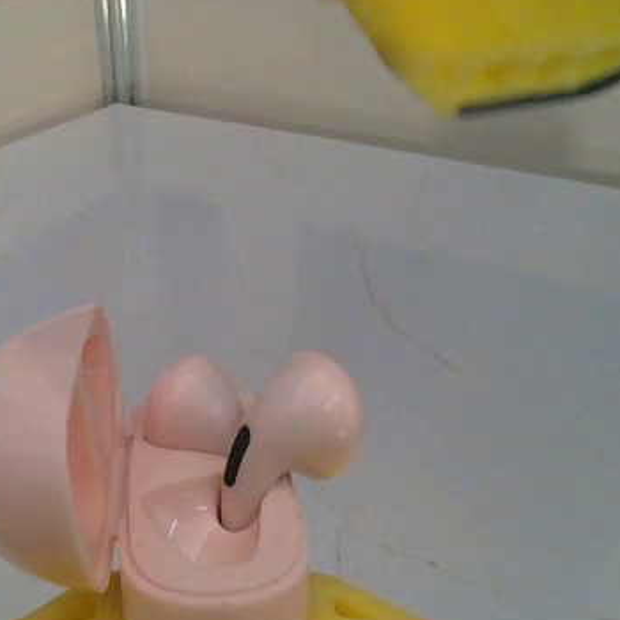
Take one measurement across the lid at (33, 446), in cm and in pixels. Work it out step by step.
Physical span ≈ 2.8 cm
Edge pixels: (33, 330), (33, 573)
Apparent span = 573 - 330 = 243 px
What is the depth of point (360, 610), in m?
0.078
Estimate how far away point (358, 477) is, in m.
0.296
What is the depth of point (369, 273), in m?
0.445
